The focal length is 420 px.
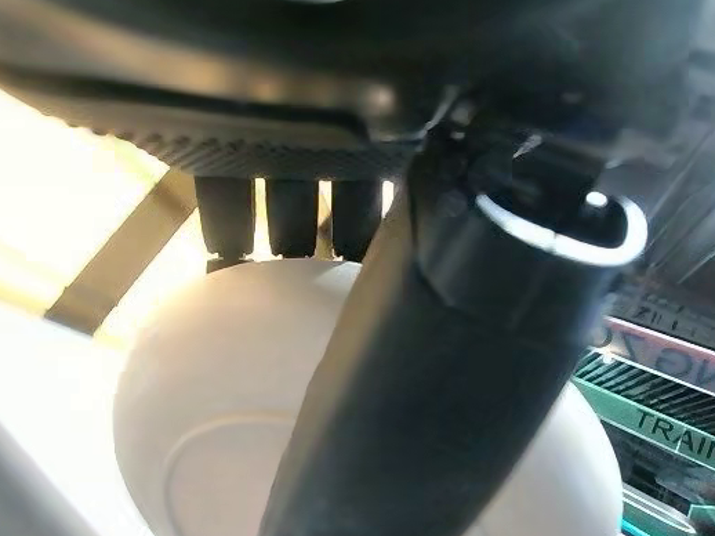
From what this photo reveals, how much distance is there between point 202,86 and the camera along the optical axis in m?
0.054

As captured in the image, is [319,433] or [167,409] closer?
[319,433]

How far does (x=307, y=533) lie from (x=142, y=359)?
0.065 metres

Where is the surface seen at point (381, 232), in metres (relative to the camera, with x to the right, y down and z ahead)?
(0.004, -0.005, 0.063)

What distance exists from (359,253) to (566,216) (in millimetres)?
74

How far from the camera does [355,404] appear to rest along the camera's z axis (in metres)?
0.064

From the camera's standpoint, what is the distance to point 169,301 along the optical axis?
11.2cm

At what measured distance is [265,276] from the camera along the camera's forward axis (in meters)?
0.106

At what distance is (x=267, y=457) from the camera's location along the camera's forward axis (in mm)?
104

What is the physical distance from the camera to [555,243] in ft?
0.164

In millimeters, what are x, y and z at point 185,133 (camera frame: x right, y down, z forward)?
(-25, -19, 63)

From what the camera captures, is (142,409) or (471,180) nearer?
(471,180)

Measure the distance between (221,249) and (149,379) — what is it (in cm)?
4.0

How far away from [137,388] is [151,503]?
1.44 inches

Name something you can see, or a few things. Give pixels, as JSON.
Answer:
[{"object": "plate", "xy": [211, 489]}]

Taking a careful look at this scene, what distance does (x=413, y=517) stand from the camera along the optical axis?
6.6 cm

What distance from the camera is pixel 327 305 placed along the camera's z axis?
0.099 meters
